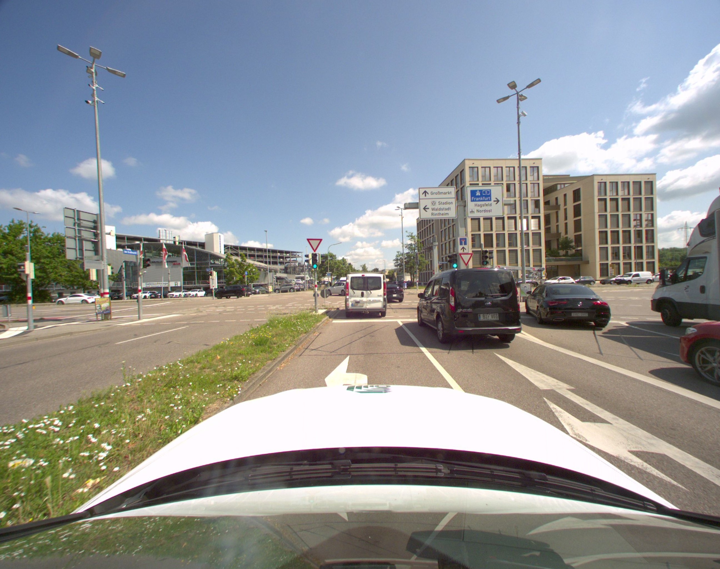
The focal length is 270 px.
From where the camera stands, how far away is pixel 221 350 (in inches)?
219

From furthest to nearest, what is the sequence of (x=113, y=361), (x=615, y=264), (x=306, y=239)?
(x=615, y=264)
(x=306, y=239)
(x=113, y=361)

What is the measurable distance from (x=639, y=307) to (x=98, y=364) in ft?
67.5

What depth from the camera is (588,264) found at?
60806 mm

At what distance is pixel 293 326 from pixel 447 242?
213ft

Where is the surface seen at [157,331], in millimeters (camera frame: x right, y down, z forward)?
(-7456, 1709, 9656)

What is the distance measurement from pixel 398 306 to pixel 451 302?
1126 cm

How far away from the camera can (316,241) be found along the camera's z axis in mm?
14177

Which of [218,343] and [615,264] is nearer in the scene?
[218,343]

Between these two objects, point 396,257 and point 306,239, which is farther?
point 396,257

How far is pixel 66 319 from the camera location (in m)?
16.5

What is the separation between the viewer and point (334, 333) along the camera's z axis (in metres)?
8.24

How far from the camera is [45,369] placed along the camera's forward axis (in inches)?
211

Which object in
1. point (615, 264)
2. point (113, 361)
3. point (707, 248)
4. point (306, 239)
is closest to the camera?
point (113, 361)

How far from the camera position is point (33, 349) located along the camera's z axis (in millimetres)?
7249

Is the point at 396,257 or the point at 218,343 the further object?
the point at 396,257

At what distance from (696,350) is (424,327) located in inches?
230

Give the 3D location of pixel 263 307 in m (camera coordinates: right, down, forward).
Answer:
(-7.19, 1.69, 19.07)

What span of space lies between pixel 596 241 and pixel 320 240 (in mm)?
69426

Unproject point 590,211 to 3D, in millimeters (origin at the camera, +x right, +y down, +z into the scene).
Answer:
(50190, -15614, 59994)

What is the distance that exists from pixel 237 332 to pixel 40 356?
424 cm

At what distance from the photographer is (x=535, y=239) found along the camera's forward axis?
57.7m

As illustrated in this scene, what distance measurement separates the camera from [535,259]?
2275 inches
